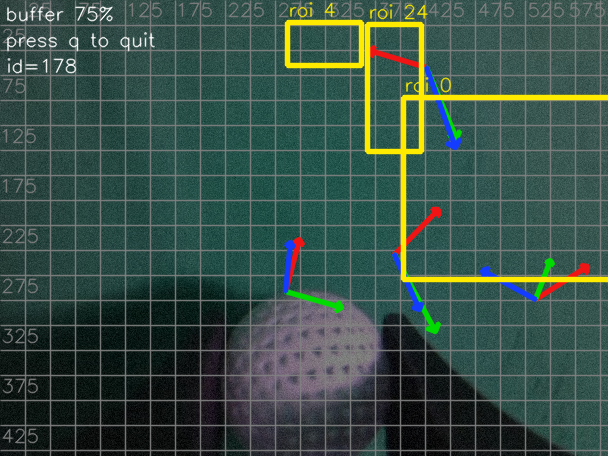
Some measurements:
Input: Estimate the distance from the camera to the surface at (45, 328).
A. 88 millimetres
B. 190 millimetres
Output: B.
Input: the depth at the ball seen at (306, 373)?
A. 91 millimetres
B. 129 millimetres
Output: A.
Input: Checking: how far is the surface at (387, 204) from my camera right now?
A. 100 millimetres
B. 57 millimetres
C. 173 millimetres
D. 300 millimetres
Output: C.
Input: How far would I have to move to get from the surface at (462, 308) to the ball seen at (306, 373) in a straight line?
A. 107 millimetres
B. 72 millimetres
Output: A.
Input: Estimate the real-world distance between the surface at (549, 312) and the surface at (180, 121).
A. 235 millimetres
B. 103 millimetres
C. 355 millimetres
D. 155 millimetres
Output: D.
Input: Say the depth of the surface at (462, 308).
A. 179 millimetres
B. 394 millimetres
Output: A.
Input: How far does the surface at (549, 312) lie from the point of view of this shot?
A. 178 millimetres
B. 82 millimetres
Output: A.
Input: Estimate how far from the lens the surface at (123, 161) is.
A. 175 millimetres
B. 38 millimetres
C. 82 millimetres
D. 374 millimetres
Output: A.
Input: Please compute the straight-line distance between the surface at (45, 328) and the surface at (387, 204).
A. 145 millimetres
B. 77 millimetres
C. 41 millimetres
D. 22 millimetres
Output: A.
